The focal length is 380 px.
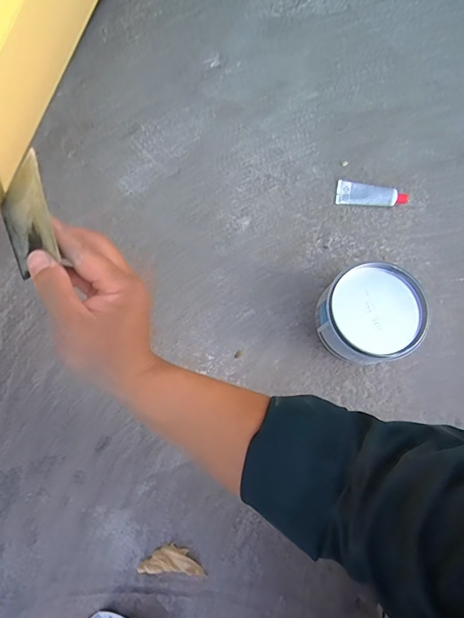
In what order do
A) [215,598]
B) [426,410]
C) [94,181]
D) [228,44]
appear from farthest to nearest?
[228,44]
[94,181]
[426,410]
[215,598]

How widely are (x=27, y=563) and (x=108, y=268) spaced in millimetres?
520

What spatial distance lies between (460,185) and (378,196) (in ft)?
0.56

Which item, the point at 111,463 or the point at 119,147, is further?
the point at 119,147

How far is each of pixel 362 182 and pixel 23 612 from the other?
2.866 ft

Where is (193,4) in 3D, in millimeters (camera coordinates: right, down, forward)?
(-81, -636, 798)

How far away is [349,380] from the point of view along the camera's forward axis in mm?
635

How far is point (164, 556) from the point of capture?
555 mm

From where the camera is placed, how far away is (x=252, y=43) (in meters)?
0.77

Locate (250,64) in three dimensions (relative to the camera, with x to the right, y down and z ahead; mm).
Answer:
(37, -488, 762)

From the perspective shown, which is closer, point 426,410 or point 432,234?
point 426,410

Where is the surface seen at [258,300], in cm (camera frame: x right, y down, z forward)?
(4.5, -1.4, 65.6)

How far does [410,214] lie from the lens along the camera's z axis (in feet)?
2.31

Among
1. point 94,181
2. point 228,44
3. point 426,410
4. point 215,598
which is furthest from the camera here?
point 228,44

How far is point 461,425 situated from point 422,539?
474 mm

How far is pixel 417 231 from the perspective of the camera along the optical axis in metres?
0.69

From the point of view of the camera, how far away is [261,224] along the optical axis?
68.7cm

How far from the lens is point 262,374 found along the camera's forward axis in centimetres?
63.4

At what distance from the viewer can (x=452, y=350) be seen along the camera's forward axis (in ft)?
2.15

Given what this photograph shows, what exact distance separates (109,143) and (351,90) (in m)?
0.48

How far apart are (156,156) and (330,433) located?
1.947ft

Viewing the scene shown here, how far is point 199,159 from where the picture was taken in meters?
0.71
